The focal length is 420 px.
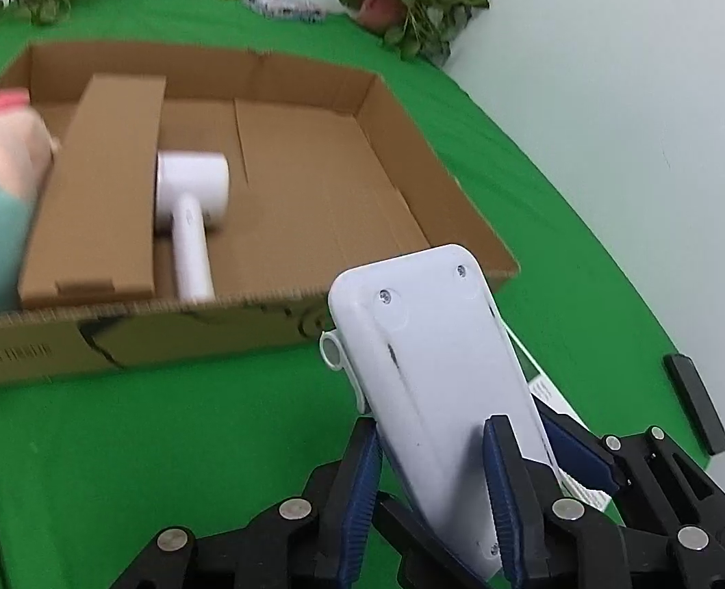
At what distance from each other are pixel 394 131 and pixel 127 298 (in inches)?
14.64

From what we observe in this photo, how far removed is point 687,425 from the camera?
43.0cm

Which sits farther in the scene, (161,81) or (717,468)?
(717,468)

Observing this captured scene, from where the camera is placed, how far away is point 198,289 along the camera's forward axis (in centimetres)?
25.1

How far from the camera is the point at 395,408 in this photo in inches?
4.39

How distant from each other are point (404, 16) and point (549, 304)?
2.883 feet

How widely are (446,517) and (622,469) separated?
92mm

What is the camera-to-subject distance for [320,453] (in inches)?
9.87

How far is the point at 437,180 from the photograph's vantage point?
41.2 cm

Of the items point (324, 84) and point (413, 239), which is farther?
point (324, 84)

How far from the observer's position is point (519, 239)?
537 mm

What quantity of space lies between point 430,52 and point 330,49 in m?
0.328

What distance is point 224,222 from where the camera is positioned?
0.338 meters

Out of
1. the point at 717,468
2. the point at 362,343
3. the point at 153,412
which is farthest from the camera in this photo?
the point at 717,468

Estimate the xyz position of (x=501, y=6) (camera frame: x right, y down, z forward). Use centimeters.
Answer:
(30.6, -72.9, 82.8)

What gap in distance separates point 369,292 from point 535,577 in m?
0.082

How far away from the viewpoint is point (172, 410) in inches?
9.11

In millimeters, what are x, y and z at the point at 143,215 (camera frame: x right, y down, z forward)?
(-135, -48, 229)

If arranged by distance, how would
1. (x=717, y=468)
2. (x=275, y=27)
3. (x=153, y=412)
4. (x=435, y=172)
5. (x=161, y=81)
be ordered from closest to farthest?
(x=153, y=412), (x=161, y=81), (x=435, y=172), (x=717, y=468), (x=275, y=27)

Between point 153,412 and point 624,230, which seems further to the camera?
point 624,230

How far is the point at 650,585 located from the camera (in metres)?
0.052

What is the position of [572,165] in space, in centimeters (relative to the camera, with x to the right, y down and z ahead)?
(40.3, -26.4, 72.8)

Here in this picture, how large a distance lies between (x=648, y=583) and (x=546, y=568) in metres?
0.022
